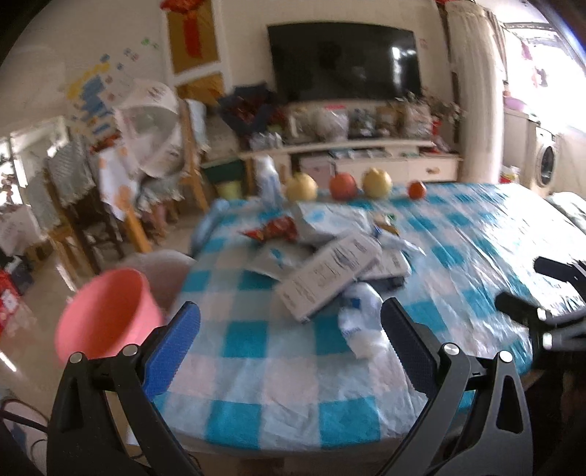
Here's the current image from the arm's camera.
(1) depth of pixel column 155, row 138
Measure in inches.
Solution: 48 inches
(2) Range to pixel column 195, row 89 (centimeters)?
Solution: 139 centimeters
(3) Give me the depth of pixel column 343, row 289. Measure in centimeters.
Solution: 27 centimeters
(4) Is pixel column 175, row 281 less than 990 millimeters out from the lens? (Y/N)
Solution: Y
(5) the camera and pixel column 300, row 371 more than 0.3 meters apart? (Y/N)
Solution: N
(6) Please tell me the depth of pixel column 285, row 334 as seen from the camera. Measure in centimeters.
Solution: 26 centimeters
